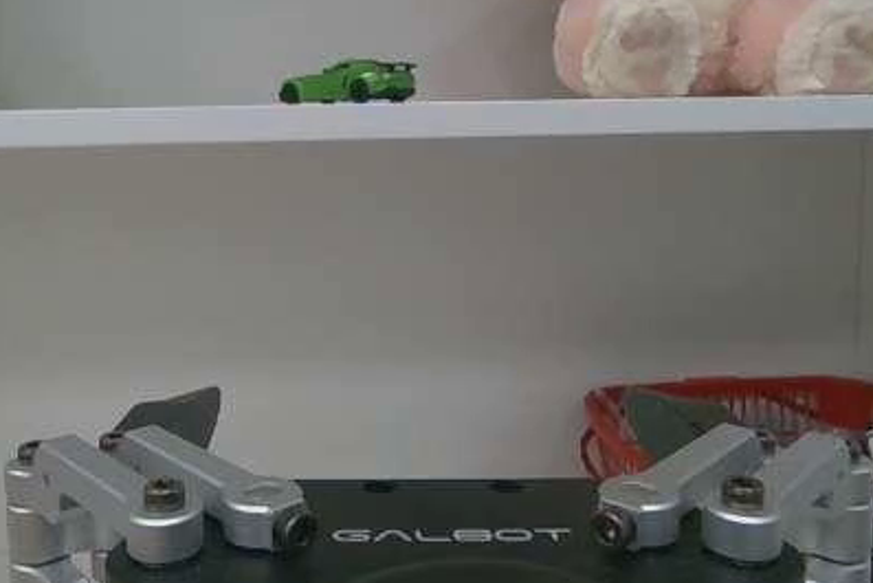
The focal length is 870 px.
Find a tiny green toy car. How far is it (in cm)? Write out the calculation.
Pixel: (359, 78)
Opposite edges: (286, 81), (414, 81)
Size in the image = 414 - 286 = 128 px
Physical size ≈ 7.4 cm
Distance from the camera = focal length * physical size / size in the image = 870 * 7.4 / 128 = 50.3 cm
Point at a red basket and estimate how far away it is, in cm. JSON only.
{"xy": [783, 403], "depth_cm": 72.2}
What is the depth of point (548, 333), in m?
0.708
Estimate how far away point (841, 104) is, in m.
0.459
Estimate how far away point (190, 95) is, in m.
0.663
